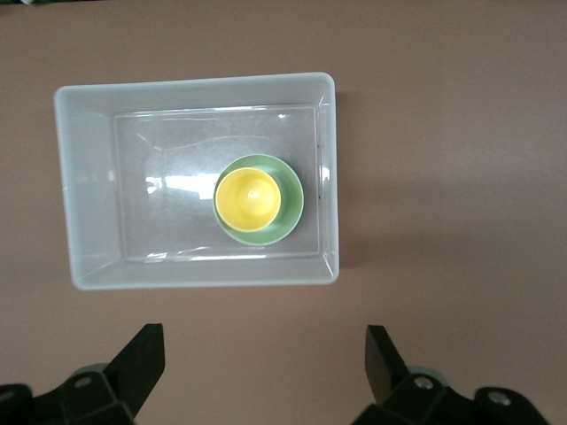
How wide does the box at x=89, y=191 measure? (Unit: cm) 32.4 cm.
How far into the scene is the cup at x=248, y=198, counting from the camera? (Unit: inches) 16.8 in.
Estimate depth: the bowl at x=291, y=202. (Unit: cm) 44.5 cm.
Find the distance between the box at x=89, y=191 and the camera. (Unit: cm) 44.6 cm.
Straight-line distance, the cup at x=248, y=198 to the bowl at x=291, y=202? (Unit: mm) 56 mm.
